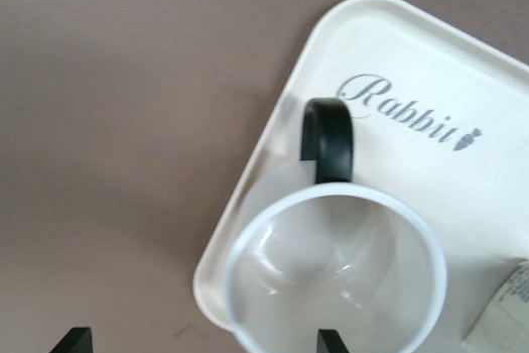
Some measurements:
If you start at the cup and move toward the black handle in the picture, do you go down or up?
Answer:
up
Which direction in the image, down or up, should the cup be moved toward the tray located at x=450, y=113?
Answer:
up
In terms of the image's left and right, which way does the black handle go to reach the tray located at x=450, y=113?
Answer:
right
As the image shows it, is the cup left or right of the tray located at x=450, y=113?
Answer:
left
